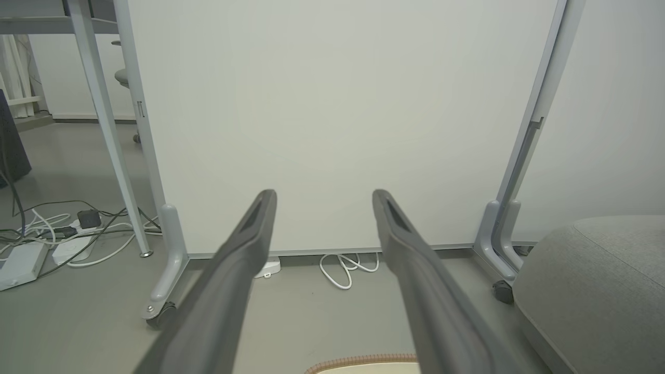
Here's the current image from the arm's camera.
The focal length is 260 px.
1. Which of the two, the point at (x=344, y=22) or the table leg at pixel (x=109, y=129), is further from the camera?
the table leg at pixel (x=109, y=129)
